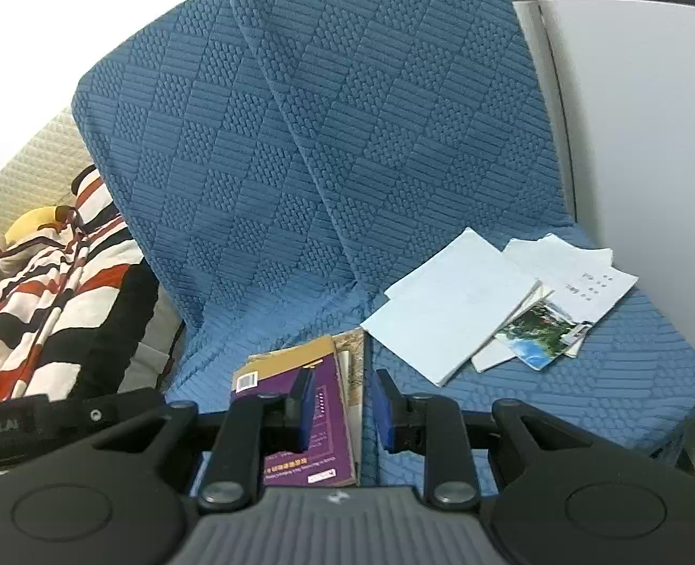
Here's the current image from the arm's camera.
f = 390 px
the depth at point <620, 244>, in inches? It's 20.9 in away.
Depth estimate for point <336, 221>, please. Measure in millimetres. Close to 540 mm.
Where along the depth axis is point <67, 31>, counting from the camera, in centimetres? It's 111.8 cm away.
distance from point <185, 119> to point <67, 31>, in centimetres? I get 140.9 cm.
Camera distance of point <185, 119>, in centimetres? It's roughly 50.9 cm from the lens.
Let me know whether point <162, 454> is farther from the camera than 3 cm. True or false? true
